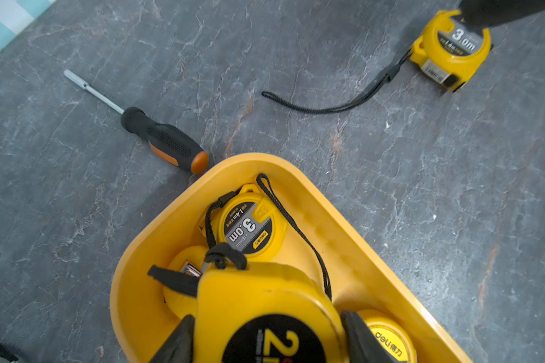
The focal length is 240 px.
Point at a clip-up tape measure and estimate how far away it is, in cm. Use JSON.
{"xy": [450, 50], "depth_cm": 21.8}
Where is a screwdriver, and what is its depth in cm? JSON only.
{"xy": [172, 145], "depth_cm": 21.5}
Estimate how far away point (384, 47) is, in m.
0.26
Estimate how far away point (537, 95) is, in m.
0.24
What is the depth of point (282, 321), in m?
0.07
